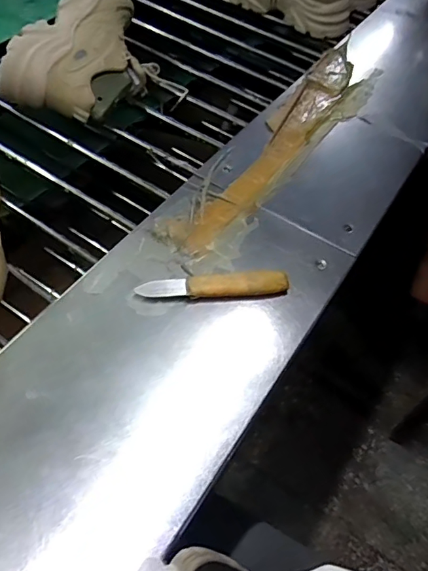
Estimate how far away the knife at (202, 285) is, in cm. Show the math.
Edges: (133, 291), (289, 281)
Real span across the line of sight ≈ 16.9 cm
Span in the image = √((289 − 133)² + (291 − 281)²) = 156 px
Focal length ≈ 470 px
Distance from the camera = focal length × real span ÷ span in the image = 470 × 16.9 ÷ 156 = 50.9 cm
